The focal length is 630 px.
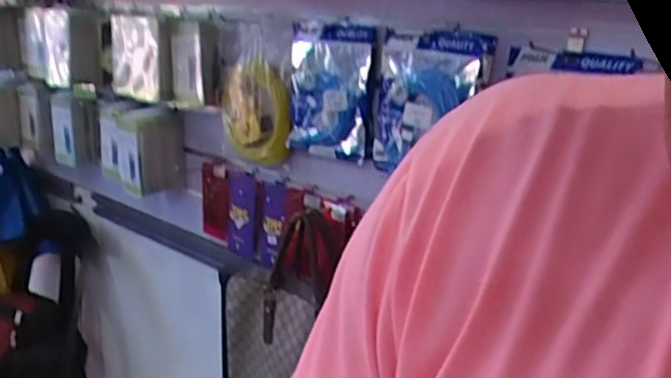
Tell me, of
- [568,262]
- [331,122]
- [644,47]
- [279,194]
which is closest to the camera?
[568,262]

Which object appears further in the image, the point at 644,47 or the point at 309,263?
the point at 309,263

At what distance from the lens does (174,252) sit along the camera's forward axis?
1.506m

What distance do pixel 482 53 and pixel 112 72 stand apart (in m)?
0.806

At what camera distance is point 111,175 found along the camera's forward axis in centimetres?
135.7

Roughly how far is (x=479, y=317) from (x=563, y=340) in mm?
27

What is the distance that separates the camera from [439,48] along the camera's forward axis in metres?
0.908

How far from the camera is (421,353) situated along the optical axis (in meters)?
0.216

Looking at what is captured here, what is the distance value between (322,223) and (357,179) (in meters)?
0.099

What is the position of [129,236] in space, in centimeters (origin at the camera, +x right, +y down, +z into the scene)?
(-55.0, 12.7, 168.0)

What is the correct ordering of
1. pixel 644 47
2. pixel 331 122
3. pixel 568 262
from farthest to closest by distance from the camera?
1. pixel 331 122
2. pixel 644 47
3. pixel 568 262

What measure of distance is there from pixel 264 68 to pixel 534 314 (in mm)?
1075

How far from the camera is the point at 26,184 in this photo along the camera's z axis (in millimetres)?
1588

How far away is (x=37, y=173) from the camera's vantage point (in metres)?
1.583

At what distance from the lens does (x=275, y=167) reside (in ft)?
3.943

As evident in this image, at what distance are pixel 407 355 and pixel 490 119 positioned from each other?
0.091 meters

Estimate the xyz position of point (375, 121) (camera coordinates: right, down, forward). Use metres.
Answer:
(0.064, -0.107, 1.004)

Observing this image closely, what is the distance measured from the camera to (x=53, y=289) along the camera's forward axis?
5.599 ft

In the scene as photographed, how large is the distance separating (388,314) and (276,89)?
0.999 m

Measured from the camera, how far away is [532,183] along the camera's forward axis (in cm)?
21.0

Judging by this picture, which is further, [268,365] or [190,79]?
[190,79]

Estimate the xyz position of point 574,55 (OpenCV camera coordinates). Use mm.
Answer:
(305, -170, 803)

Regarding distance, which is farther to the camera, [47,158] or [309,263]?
[47,158]
